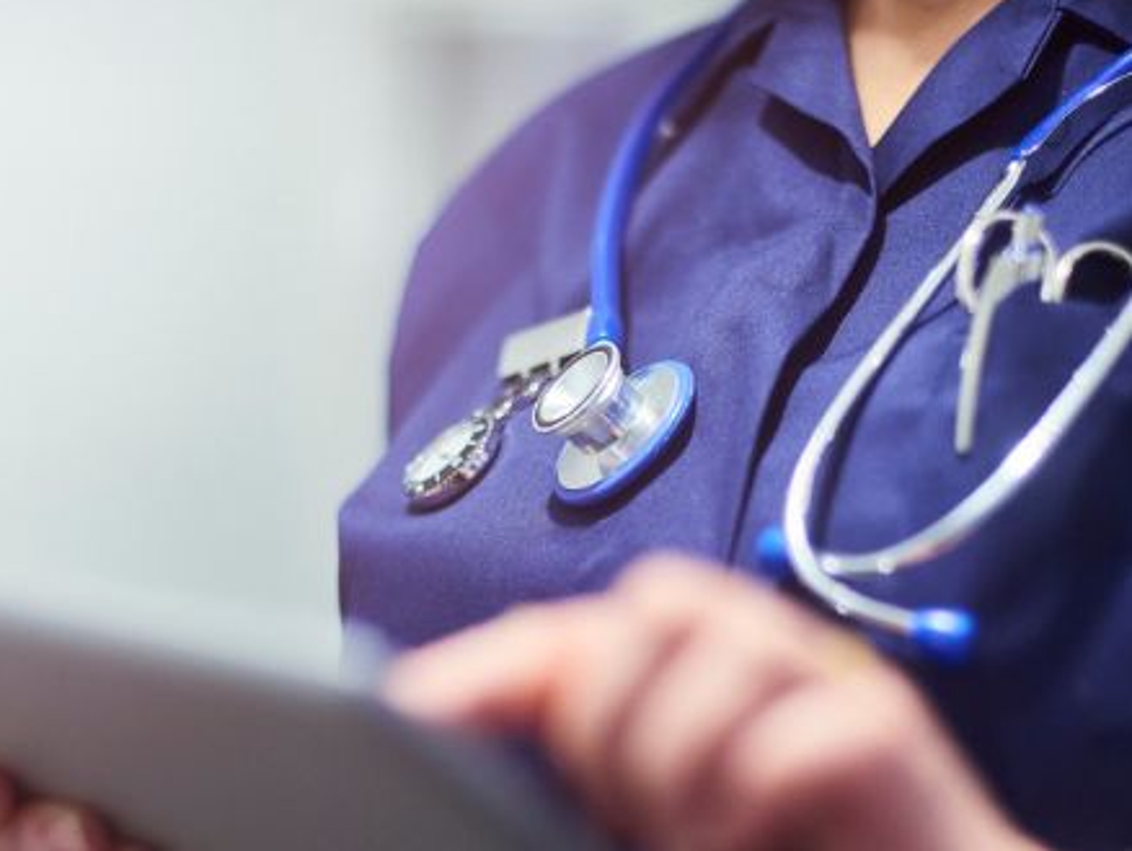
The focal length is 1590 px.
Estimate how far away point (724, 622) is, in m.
0.269
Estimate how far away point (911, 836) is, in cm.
26.8
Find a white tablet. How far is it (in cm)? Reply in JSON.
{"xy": [244, 782], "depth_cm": 32.3}
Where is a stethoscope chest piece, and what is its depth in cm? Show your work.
Pixel: (611, 420)
Edges: (556, 497), (670, 360)
Size in pixels = √((670 − 556)² + (497 − 360)²) = 178 px
Actual size ≈ 5.0 cm
Depth = focal length × actual size ÷ size in pixels = 1590 × 5.0 ÷ 178 = 44.7 cm
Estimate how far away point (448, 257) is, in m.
0.633
